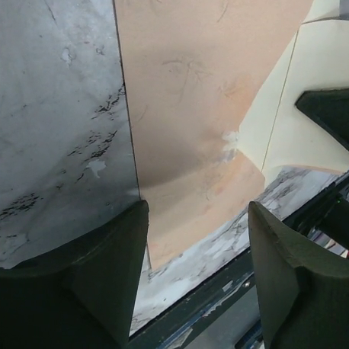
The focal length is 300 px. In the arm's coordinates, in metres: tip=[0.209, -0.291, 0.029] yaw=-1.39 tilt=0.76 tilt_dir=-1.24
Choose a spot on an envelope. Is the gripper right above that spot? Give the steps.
Envelope: pixel (193, 113)
Spot straight below the gripper: (172, 186)
Offset right in the image ~ 0.014 m
Offset up in the image ~ 0.040 m
Image right, in the arm's axes = (cos(yaw), sin(yaw)) = (cos(-1.39), sin(-1.39)) = (0.180, -0.984)
Image up, in the arm's axes = (-sin(yaw), cos(yaw)) = (0.984, 0.180)
Move = offset right * image right + offset up * image up = 0.014 * (0.180, -0.984) + 0.040 * (0.984, 0.180) = (0.042, -0.007) m
Target = tip + move = (0.209, -0.291) + (0.042, -0.007) = (0.251, -0.298) m
Length of the move = sqrt(0.042**2 + (-0.007)**2) = 0.043 m
Lined up (within 0.02 m)? 0.043 >= 0.02, so no
